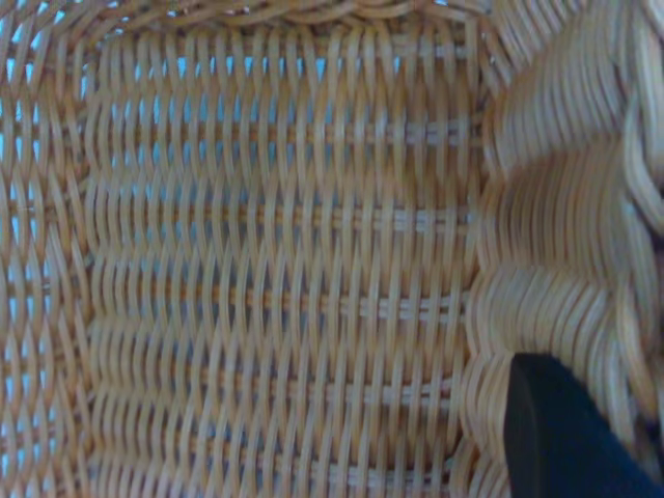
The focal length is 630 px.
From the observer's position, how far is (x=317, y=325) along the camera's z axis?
0.642ft

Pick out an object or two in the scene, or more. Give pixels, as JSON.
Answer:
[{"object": "weave", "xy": [271, 260]}]

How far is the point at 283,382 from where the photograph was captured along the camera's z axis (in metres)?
0.201
